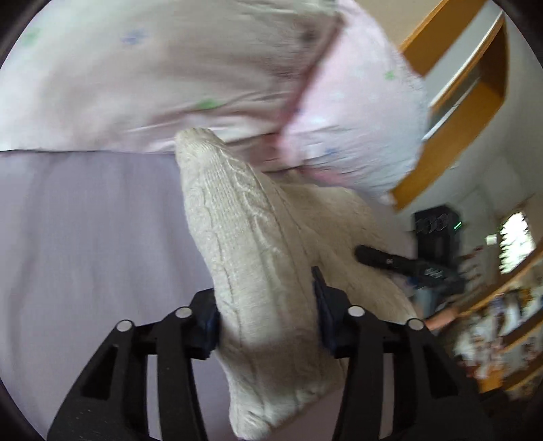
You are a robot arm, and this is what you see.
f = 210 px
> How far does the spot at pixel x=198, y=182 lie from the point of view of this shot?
110 millimeters
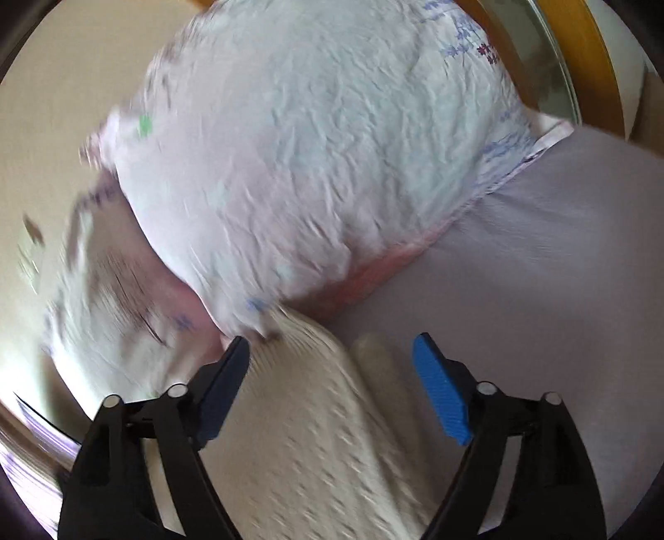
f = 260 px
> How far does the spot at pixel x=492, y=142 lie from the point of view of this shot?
178 millimeters
